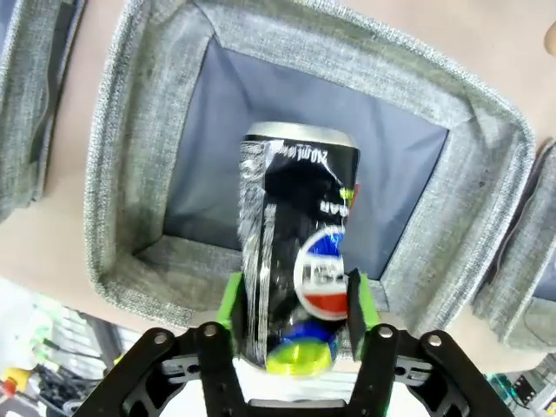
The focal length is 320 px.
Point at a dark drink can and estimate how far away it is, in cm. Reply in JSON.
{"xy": [298, 168], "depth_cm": 11.1}
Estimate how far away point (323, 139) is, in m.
0.109
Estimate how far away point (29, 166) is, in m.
0.194
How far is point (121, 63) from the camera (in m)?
0.143
